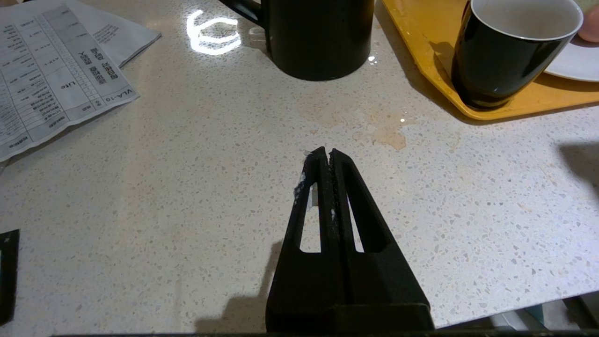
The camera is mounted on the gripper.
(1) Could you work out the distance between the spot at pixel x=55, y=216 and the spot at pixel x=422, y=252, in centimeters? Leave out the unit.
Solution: 36.5
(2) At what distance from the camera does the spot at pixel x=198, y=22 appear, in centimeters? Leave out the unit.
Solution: 46.9
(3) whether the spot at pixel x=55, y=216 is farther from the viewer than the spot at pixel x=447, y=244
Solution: Yes.
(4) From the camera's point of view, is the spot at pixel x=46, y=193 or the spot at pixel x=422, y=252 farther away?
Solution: spot at pixel x=46, y=193
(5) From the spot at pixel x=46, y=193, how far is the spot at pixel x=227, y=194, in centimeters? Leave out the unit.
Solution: 20.3
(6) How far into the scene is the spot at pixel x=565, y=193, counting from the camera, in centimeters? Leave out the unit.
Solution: 28.7
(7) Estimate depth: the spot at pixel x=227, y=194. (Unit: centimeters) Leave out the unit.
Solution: 30.9
